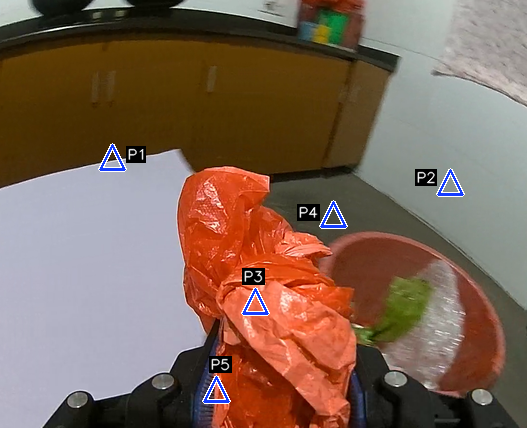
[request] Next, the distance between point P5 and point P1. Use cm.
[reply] 110.0 cm
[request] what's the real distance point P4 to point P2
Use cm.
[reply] 71.7 cm
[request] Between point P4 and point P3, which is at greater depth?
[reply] point P4
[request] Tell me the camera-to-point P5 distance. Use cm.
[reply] 7.9 cm
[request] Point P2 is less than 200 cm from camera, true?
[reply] yes
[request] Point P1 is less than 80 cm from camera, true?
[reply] no
